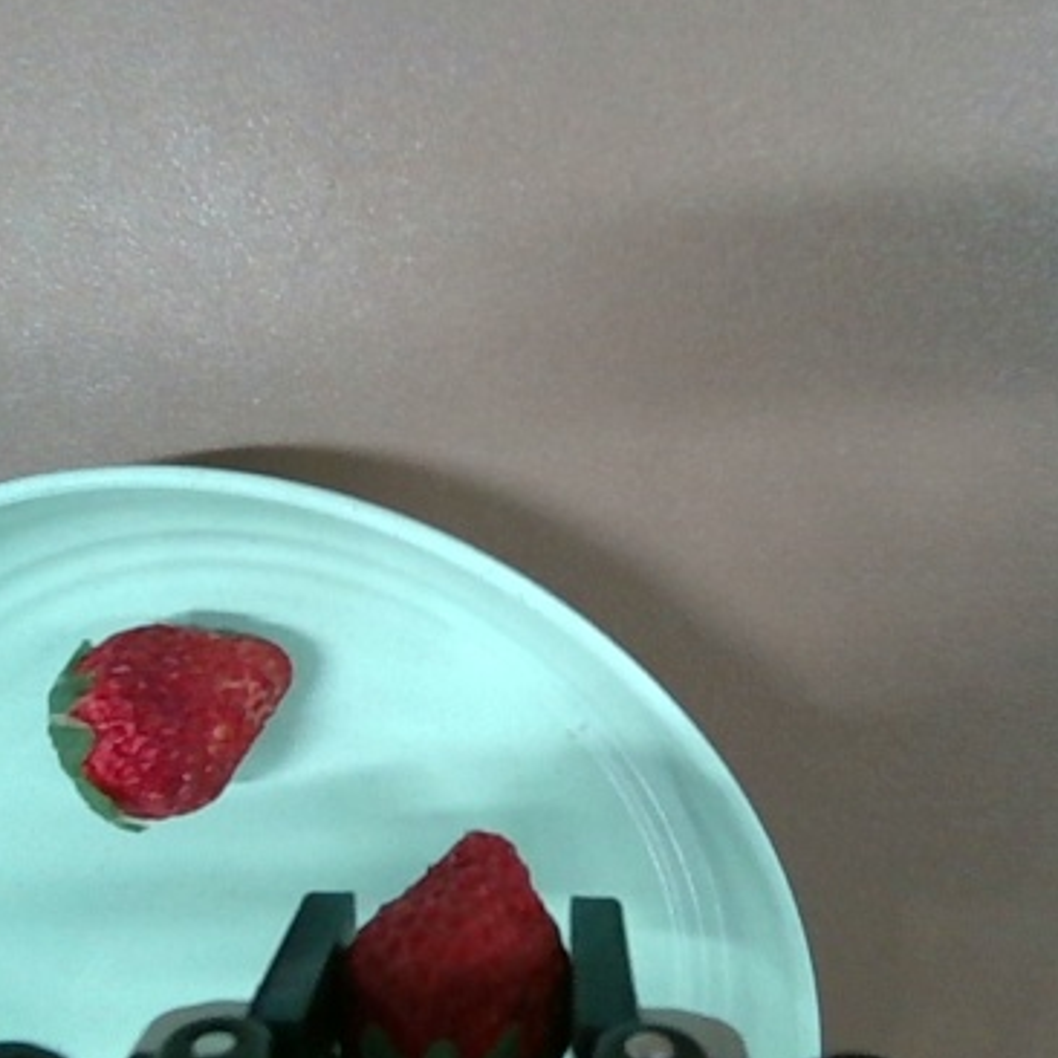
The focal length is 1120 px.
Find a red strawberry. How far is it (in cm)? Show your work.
Location: (163, 703)
Endpoints: (93, 808), (209, 628)
Size in pixels = √((209 - 93)² + (808 - 628)²) = 214 px
True size ≈ 3.2 cm
Distance from the camera = focal length × true size / size in pixels = 1120 × 3.2 / 214 = 16.7 cm
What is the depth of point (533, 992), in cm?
13.9
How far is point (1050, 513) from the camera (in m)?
0.18
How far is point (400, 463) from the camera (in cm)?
18.3
